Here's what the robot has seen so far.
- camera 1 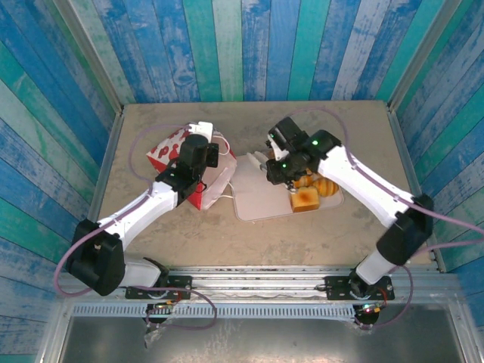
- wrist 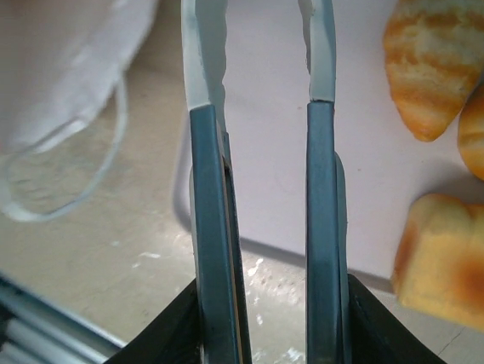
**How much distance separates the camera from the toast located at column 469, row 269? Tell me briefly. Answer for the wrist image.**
Looks like 20.7 cm.

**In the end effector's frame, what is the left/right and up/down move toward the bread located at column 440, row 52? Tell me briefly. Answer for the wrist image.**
Shift 10.3 cm right and 4.7 cm up.

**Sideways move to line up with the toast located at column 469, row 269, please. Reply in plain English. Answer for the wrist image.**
12.2 cm right to line up with the toast located at column 469, row 269.

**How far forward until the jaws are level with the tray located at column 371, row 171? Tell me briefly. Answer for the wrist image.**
About 16.6 cm along the axis.

